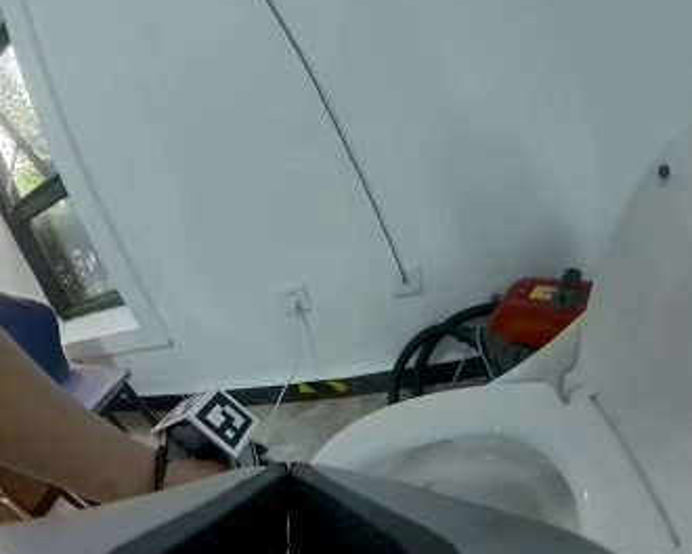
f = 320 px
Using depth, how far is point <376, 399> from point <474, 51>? 42.5 inches
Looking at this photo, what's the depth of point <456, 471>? 18.5 inches
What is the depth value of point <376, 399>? 42.2 inches
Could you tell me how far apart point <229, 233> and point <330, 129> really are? 16.8 inches
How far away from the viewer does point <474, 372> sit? 40.8 inches
